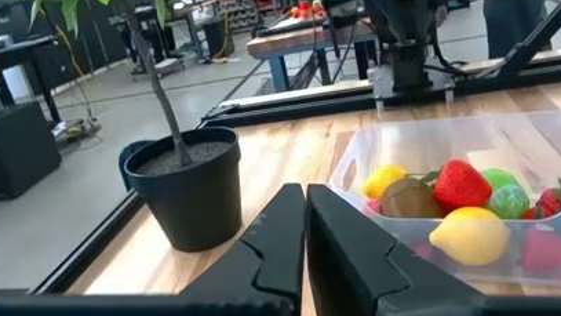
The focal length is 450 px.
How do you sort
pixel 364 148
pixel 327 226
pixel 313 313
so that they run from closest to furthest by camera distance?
1. pixel 327 226
2. pixel 313 313
3. pixel 364 148

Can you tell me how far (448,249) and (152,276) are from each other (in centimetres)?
27.0

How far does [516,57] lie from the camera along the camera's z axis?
660mm

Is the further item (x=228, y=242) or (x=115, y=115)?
(x=115, y=115)

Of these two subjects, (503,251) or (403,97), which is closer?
(503,251)

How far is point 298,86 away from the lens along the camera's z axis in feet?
6.846

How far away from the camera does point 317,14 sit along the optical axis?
6.499 feet

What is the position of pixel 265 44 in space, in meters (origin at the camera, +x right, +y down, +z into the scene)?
(-0.060, -0.439, 1.711)

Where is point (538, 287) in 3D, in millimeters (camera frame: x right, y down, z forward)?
(179, 90, 318)

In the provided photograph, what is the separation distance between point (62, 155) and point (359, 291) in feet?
13.497

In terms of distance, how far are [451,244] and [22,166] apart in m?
3.363

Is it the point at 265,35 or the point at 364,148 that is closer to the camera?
the point at 364,148

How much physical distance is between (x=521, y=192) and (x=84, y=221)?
2.548 metres

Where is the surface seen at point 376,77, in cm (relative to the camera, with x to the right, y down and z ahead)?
(16.0, -13.4, 74.0)

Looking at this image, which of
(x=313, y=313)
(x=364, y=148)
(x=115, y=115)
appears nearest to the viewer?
(x=313, y=313)

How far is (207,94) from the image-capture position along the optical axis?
3889 mm

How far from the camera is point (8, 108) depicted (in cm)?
313.3

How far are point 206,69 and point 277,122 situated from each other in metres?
4.326

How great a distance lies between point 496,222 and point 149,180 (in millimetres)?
286

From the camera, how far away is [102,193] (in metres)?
2.820

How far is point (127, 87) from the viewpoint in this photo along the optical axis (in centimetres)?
508.0

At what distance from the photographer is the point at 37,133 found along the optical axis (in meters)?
3.221

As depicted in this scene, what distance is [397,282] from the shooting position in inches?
2.48
